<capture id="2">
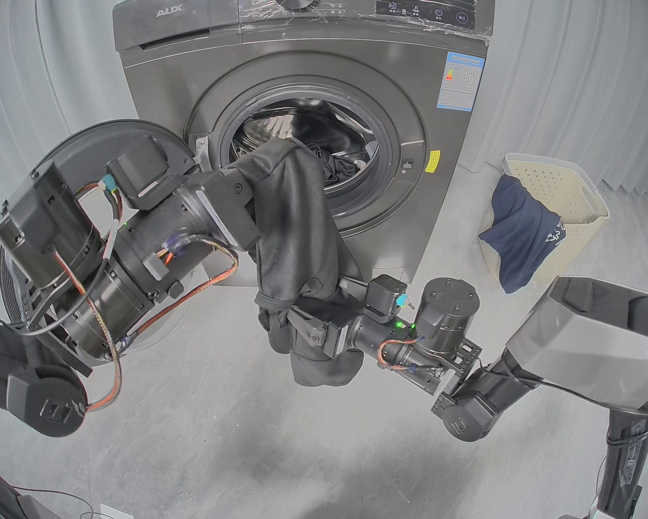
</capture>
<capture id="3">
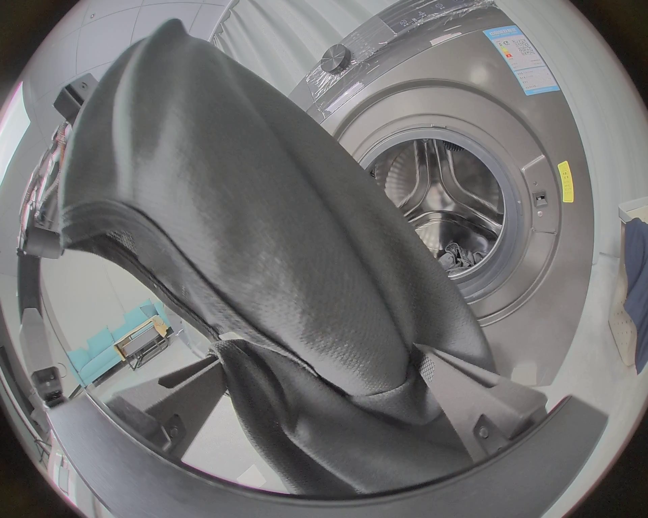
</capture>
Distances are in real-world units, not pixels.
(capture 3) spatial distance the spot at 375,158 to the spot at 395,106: 9.3cm
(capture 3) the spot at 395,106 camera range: 20.9cm
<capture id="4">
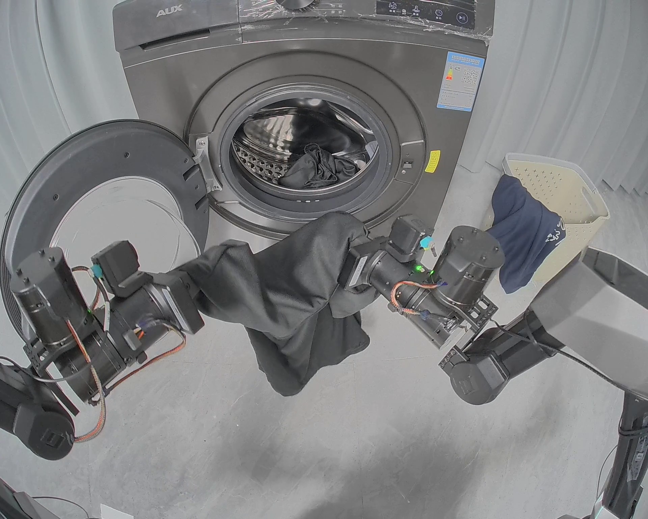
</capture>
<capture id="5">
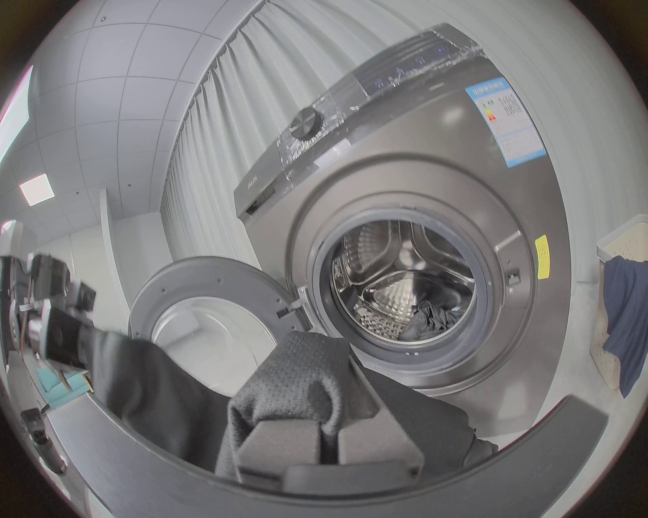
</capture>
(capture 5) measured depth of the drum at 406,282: 56.2cm
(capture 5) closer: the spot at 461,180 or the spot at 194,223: The spot at 461,180
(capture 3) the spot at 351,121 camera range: 26.3cm
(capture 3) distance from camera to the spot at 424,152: 42.7cm
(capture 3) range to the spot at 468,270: 30.8cm
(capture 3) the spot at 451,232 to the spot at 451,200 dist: 12.2cm
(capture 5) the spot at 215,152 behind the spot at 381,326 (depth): 70.8cm
